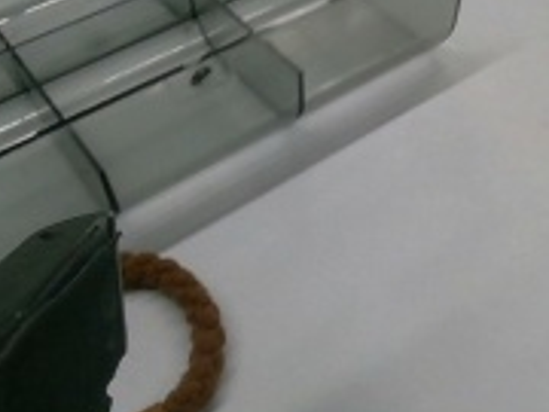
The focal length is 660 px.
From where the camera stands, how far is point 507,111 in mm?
201

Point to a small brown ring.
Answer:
(169, 352)

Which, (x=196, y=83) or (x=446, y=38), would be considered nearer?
(x=196, y=83)

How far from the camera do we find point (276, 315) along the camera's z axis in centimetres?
16.2

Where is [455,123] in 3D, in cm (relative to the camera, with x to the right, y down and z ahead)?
(5.6, -2.5, 20.0)

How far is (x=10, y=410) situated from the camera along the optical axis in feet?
0.213

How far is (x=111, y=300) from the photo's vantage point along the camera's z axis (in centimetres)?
8.9

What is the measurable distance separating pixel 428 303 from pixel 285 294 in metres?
0.036

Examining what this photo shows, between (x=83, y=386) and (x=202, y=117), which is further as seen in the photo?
(x=202, y=117)

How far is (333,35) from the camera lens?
0.175m

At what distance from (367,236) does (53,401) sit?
4.49 inches

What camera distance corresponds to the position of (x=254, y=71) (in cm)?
16.7

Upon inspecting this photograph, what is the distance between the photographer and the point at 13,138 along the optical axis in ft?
0.669

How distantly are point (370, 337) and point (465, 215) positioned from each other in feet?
0.150

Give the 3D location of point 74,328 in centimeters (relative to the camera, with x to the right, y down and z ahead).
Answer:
(-2.3, 1.4, 7.9)

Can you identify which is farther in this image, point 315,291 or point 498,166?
point 498,166

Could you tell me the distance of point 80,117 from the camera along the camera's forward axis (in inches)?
5.68

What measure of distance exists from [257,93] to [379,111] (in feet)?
0.160
